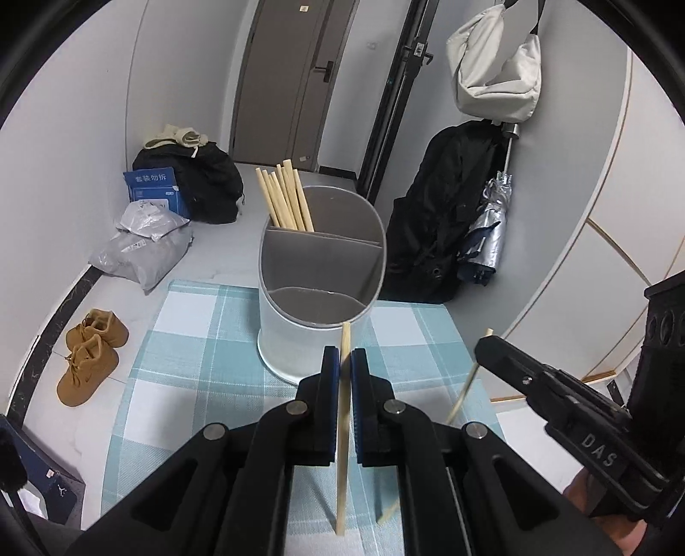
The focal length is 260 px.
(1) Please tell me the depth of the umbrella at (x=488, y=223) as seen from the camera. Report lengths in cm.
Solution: About 40.7 centimetres from the camera.
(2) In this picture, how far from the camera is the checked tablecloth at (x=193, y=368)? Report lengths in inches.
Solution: Depth: 9.7 inches.
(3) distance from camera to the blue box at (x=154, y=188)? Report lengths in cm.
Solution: I'd estimate 90.7 centimetres.
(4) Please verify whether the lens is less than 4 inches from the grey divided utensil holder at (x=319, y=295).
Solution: No
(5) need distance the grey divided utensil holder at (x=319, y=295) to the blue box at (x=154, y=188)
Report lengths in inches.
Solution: Approximately 46.2 inches.
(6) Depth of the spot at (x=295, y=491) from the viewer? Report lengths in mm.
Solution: 181 millimetres, roughly.
